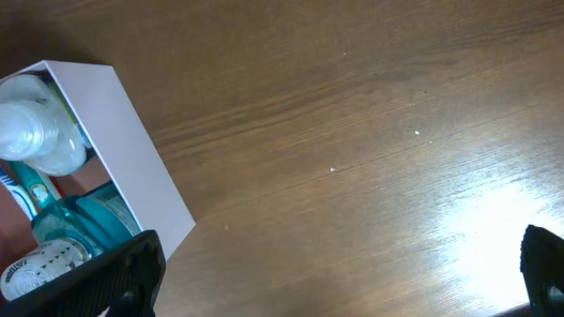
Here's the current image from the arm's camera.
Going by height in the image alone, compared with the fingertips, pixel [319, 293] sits lower.
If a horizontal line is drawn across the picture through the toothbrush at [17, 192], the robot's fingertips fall below it.
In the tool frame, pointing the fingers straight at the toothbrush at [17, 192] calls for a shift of 31.4 cm to the left and 13.5 cm down.
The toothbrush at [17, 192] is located 40.1 cm from the end effector's fingertips.
